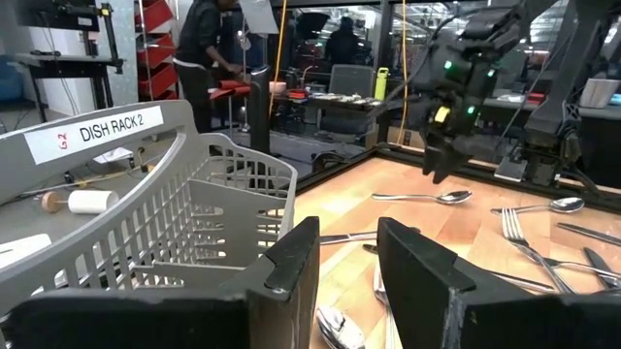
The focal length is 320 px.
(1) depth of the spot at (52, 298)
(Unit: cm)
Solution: 3.5
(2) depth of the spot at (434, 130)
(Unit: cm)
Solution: 51.0
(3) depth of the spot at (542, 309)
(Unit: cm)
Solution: 3.7
